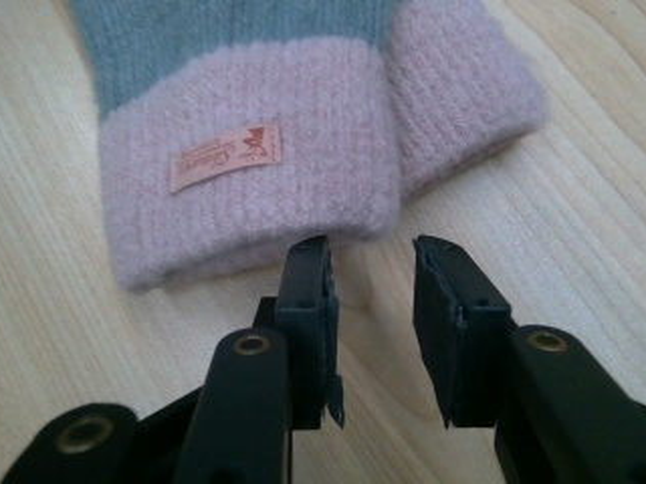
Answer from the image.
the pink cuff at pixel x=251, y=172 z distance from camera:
4.2 inches
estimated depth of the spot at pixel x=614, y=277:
5.0 inches
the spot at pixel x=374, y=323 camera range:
5.1 inches
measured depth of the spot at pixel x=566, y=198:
5.2 inches
